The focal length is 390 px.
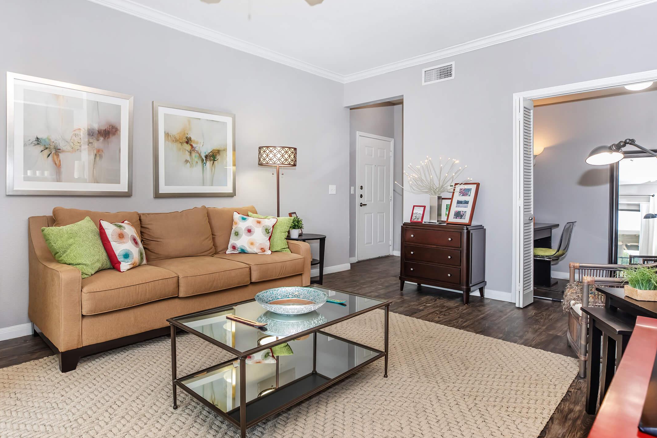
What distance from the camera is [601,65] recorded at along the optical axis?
137 inches

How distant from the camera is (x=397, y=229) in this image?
6.89 metres

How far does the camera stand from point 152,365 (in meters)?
2.42

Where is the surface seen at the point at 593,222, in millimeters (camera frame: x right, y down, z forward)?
(3272, 40, 4923)

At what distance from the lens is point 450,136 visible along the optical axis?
176 inches

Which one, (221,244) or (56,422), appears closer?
(56,422)

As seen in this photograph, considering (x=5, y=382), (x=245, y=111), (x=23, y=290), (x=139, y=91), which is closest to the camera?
(x=5, y=382)

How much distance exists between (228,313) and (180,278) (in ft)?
2.78

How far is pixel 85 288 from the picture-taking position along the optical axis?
92.1 inches

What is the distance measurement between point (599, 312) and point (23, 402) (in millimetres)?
2920

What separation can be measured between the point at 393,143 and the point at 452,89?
2547mm

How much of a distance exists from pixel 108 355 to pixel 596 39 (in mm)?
4678

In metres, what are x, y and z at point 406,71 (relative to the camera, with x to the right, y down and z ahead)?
(0.96, -1.81, 4.77)

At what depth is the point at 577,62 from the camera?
3592 mm

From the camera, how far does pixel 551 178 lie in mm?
5249

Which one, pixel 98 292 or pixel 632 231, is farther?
pixel 632 231

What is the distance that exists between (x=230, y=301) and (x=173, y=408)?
3.97 ft

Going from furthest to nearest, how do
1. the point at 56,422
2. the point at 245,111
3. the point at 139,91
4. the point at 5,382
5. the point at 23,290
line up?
the point at 245,111 > the point at 139,91 > the point at 23,290 > the point at 5,382 > the point at 56,422

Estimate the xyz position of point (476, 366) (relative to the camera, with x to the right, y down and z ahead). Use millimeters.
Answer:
(919, 921, 2481)

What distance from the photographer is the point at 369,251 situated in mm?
6438

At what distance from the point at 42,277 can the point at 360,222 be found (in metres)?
4.42

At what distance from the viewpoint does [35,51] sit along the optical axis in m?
2.84

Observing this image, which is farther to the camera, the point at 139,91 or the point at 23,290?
the point at 139,91
